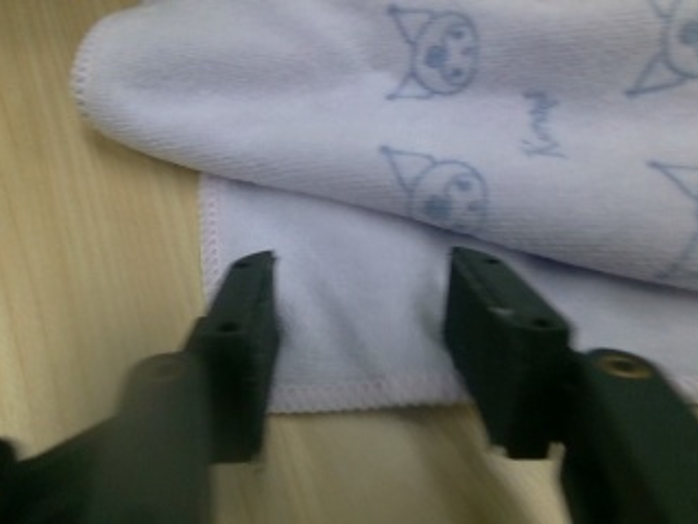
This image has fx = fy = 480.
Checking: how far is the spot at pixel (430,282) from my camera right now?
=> It's about 111 mm away.
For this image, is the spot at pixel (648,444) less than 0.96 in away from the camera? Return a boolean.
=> False
